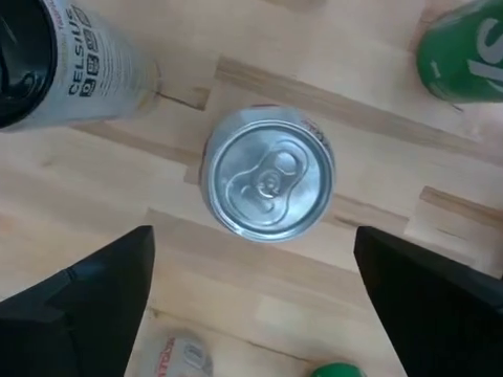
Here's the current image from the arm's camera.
on the wrist cam picture how far up or down is the tall black-topped can located at (4, 52) from where the fingers aim
A) 0.057 metres down B) 0.057 metres up
B

how far ahead along the gripper direction is the tall black-topped can located at (4, 52)
A) 0.033 metres B) 0.019 metres C) 0.098 metres D) 0.057 metres
B

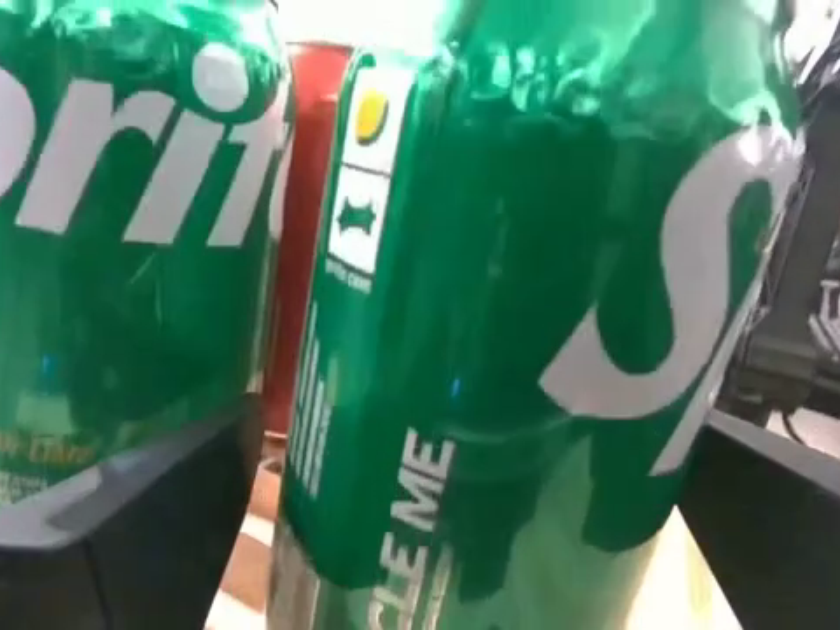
on the wrist cam picture how far up or down is the green can from where the fingers aim
A) 0.035 metres up B) 0.035 metres down
A

